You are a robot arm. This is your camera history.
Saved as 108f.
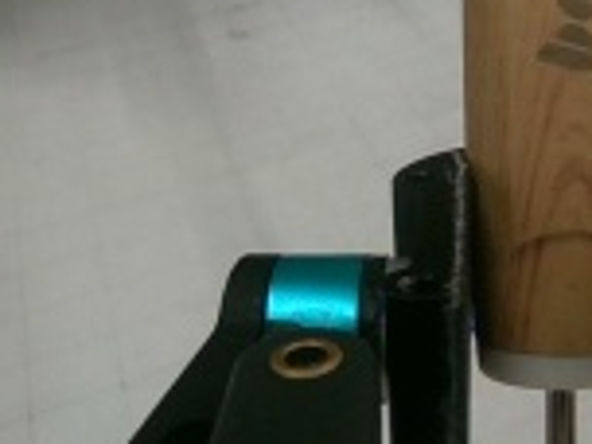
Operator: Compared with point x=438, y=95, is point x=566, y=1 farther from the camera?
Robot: no
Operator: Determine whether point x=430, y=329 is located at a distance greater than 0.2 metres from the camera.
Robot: no
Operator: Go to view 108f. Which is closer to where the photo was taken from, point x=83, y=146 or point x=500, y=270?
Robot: point x=500, y=270
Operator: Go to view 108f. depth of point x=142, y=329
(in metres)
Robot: about 0.256 metres
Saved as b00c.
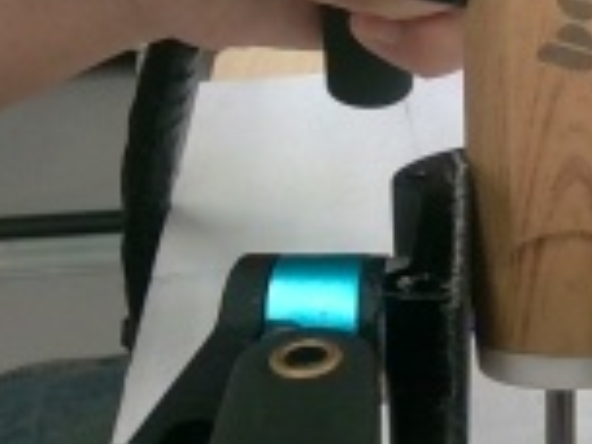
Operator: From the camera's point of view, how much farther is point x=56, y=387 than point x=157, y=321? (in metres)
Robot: about 0.072 metres
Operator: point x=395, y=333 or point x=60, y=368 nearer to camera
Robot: point x=395, y=333
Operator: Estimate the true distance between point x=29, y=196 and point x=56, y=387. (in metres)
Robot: about 1.364 metres
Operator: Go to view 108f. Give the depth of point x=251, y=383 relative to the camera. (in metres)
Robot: about 0.066 metres
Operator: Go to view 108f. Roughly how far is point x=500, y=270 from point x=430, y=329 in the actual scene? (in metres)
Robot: about 0.020 metres
